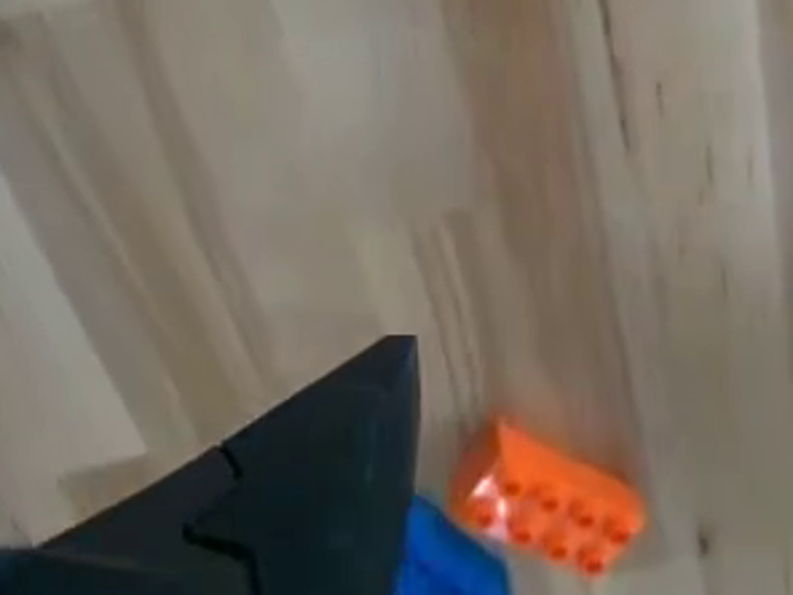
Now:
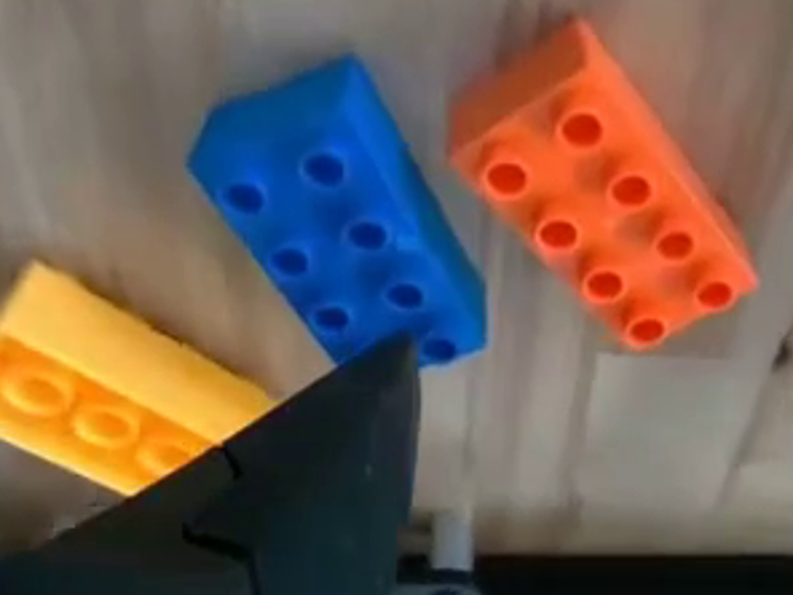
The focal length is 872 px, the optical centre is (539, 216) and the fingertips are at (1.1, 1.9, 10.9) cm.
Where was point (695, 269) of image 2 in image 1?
[605, 526]
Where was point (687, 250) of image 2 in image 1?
[592, 522]
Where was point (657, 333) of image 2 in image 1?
[600, 567]
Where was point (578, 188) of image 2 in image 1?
[522, 513]
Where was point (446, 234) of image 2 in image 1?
[469, 549]
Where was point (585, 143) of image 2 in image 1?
[514, 490]
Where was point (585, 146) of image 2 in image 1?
[514, 492]
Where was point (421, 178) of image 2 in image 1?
[451, 526]
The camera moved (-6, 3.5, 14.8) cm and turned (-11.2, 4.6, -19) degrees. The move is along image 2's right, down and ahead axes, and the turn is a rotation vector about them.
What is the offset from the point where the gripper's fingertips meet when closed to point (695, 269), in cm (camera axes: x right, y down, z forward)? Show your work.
In image 1: (605, 526)
Lens distortion: small
Without the rotation = (605, 526) rotated by (11.2, -4.6, 19) degrees = (462, 340)
Shift in x = 462 - 695 = -233 px
Pixels from centre = 462 - 539 = -77 px
Depth = (focal length * move right - pixels from centre * move ahead) / shift = (872 * (-6) - (-77) * 14.8) / (-233) = (-5232 - (-1139.6)) / (-233) = -4092.4 / (-233) = 17.6 cm
Right of the camera = (x - centre x) * depth / focal length = (695 - 539) * 17.6 / 872 = 3.1 cm
Down from the camera = (y - centre y) * depth / focal length = (269 - 216) * 17.6 / 872 = 1.1 cm
From the fingertips = (right, down, depth) - fingertips = (3.1, 1.1, 17.6) - (1.1, 1.9, 10.9) = (2.0, -0.8, 6.7) cm
Between the fingers? no
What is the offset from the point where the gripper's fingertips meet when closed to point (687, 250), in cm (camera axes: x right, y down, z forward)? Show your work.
In image 1: (592, 522)
Lens distortion: small
Without the rotation = (592, 522) rotated by (11.2, -4.6, 19) degrees = (451, 333)
Shift in x = 451 - 687 = -236 px
Pixels from centre = 451 - 539 = -88 px
Depth = (focal length * move right - pixels from centre * move ahead) / shift = (872 * (-6) - (-88) * 14.8) / (-236) = (-5232 - (-1302.4)) / (-236) = -3929.6 / (-236) = 16.7 cm
Right of the camera = (x - centre x) * depth / focal length = (687 - 539) * 16.7 / 872 = 2.8 cm
Down from the camera = (y - centre y) * depth / focal length = (250 - 216) * 16.7 / 872 = 0.7 cm
From the fingertips = (right, down, depth) - fingertips = (2.8, 0.7, 16.7) - (1.1, 1.9, 10.9) = (1.7, -1.2, 5.8) cm
Between the fingers? no
